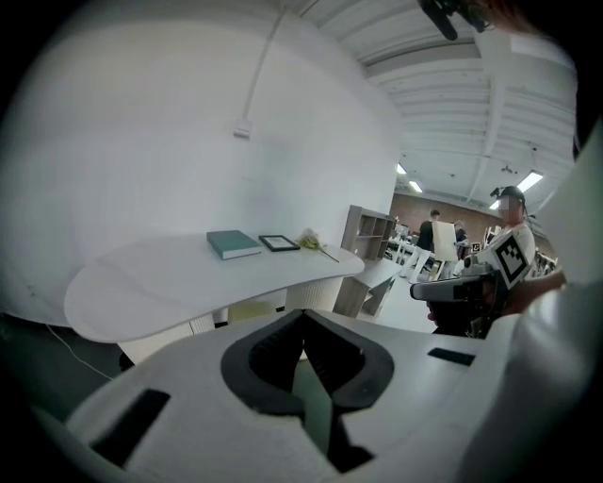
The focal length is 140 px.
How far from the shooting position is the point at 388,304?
78.91 inches

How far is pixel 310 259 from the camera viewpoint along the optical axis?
0.637 metres

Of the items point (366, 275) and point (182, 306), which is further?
point (366, 275)

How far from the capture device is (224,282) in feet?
1.238

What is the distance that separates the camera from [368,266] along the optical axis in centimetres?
153.6

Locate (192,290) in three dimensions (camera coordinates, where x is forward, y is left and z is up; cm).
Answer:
(31.4, 28.2, -13.2)

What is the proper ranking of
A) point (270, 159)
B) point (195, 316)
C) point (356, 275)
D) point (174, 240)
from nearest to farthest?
point (195, 316), point (174, 240), point (270, 159), point (356, 275)

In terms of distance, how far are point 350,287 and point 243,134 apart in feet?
4.891

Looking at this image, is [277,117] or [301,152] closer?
[277,117]

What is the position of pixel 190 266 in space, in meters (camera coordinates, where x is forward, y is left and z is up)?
(0.409, 0.365, -0.089)

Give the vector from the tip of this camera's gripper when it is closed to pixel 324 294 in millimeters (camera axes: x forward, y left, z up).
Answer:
(574, -120, -222)

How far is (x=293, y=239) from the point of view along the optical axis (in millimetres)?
1062

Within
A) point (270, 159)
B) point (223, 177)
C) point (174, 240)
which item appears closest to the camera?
point (174, 240)

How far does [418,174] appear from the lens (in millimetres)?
3464

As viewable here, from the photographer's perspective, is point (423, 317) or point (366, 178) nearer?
point (366, 178)

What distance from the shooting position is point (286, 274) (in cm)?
48.2

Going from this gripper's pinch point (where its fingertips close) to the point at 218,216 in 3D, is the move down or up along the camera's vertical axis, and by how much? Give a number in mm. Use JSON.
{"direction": "up", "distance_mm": 185}

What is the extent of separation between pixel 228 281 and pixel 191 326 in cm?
19.5

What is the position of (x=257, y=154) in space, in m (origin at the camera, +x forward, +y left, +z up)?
(0.729, 0.238, 0.496)

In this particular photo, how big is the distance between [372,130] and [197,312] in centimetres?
190.6

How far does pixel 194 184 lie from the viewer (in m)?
0.604

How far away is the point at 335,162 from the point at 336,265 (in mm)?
873

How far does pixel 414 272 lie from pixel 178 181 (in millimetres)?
4019

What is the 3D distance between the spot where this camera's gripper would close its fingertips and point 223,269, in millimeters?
420

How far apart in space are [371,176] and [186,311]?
1.764m

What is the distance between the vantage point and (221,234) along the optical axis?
2.168 ft

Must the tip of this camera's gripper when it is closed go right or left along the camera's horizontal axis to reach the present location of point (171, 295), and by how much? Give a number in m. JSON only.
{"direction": "left", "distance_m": 0.328}
